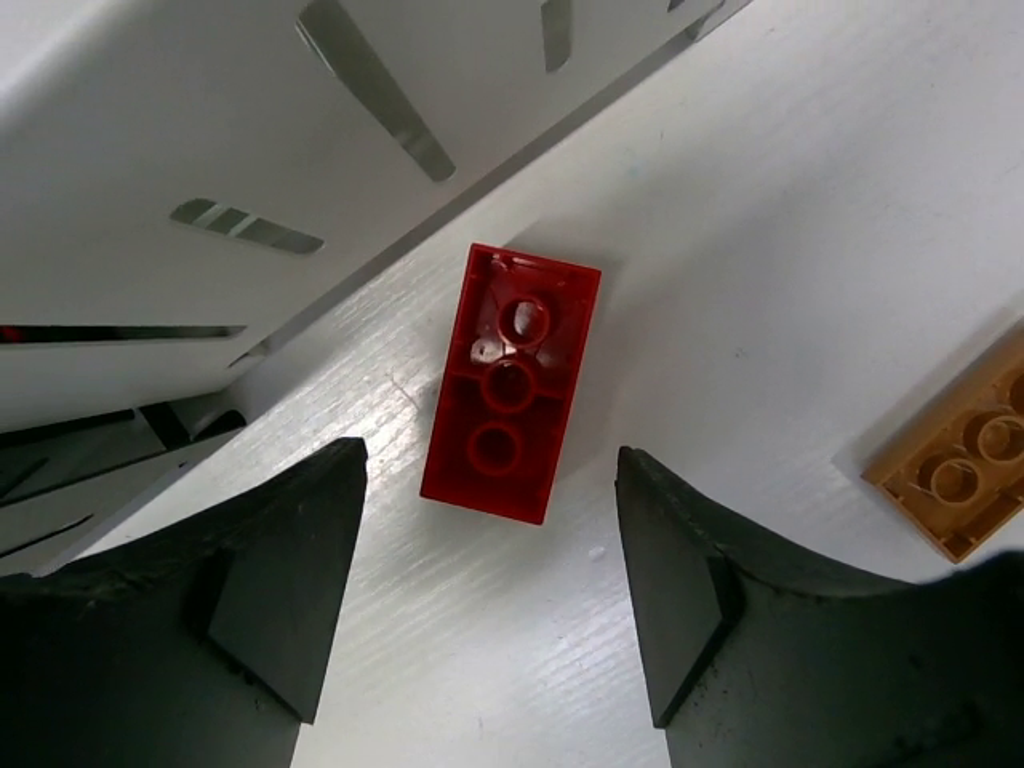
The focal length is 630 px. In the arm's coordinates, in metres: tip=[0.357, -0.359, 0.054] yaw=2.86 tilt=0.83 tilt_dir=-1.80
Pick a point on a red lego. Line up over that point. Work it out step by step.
Red lego: at (524, 312)
Going straight down, the gripper lands at: (488, 456)
Error right in the image ≈ 0.008 m
Error up in the image ≈ 0.036 m
Image right, in the arm's axes = (cos(yaw), sin(yaw)) = (cos(2.86), sin(2.86)) = (-0.961, 0.278)
Image up, in the arm's axes = (-sin(yaw), cos(yaw)) = (-0.278, -0.961)
Move = error right × image right + error up × image up = 0.008 × (-0.961, 0.278) + 0.036 × (-0.278, -0.961) = (-0.018, -0.032) m
Target = tip + move = (0.357, -0.359) + (-0.018, -0.032) = (0.339, -0.391) m
Length of the move = √((-0.018)² + (-0.032)²) = 0.037 m
Already lined up (within 0.02 m)? 0.037 ≥ 0.02, so no
